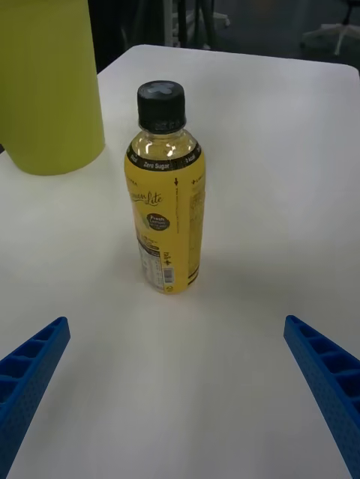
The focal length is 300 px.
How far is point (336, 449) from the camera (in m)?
0.233
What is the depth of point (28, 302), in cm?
31.9
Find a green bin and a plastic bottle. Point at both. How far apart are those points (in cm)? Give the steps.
Green bin: at (49, 90), depth: about 36.5 cm
Plastic bottle: at (163, 216), depth: about 22.6 cm
Difference across the image: about 22.6 cm
Depth difference = 36.5 - 22.6 = 13.9 cm
Straight-line distance = sqrt(difference across the image^2 + depth difference^2) = sqrt(22.6^2 + 13.9^2) = 26.5 cm
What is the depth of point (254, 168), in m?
0.469
